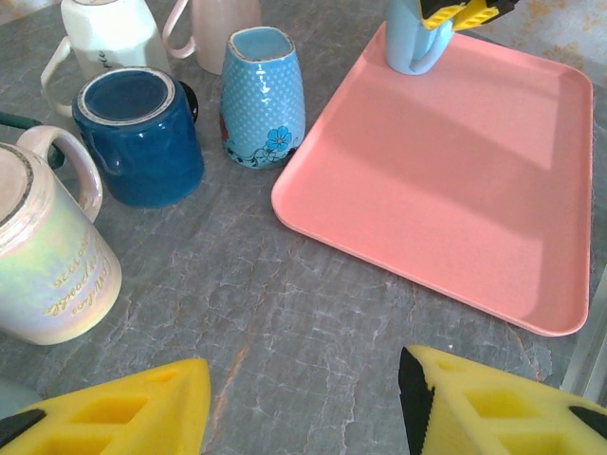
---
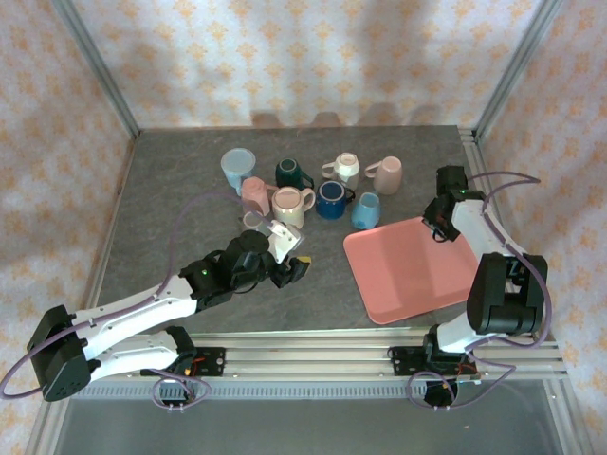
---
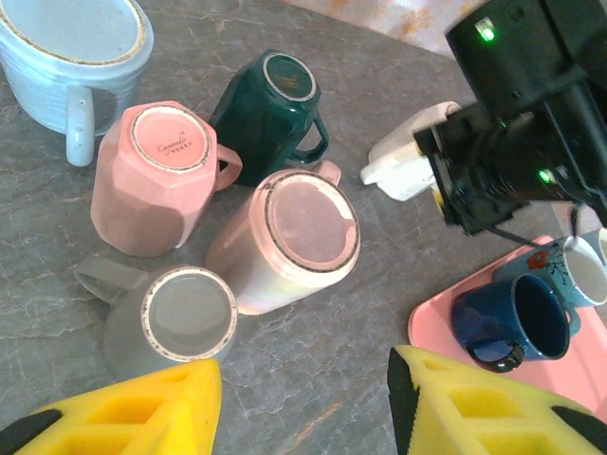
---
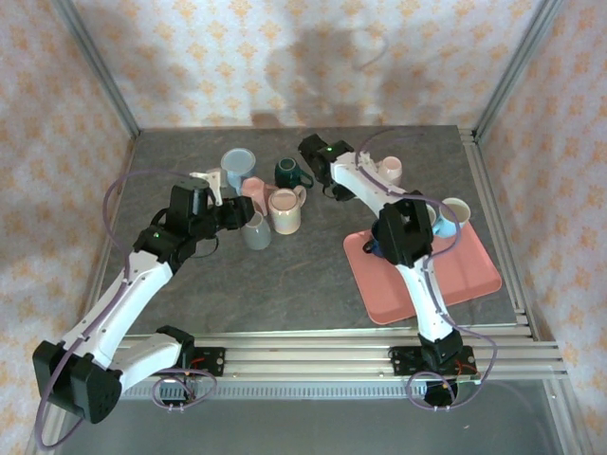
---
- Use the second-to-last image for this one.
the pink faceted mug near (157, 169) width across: 8 centimeters
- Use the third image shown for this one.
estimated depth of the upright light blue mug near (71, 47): 25 centimeters
